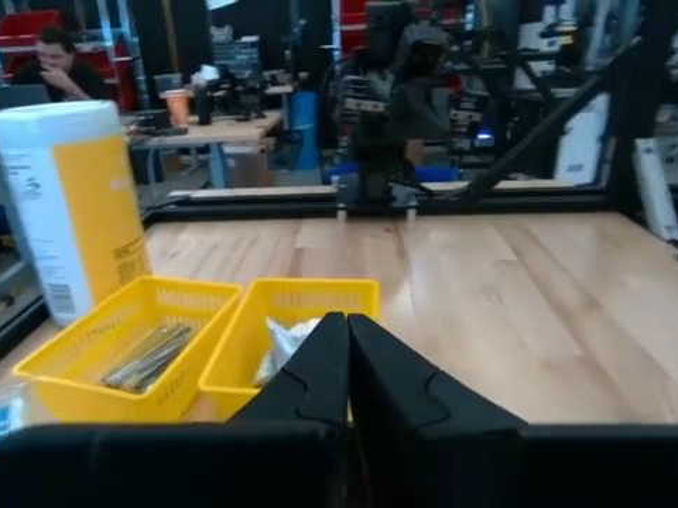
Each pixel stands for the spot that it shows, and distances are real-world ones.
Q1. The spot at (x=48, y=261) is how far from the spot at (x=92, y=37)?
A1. Around 4682 mm.

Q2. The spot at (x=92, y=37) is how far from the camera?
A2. The camera is 4104 mm from the spot at (x=92, y=37).

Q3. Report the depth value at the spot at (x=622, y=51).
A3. The camera is 625 mm from the spot at (x=622, y=51).

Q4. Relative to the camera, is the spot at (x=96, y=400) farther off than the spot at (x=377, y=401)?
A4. yes

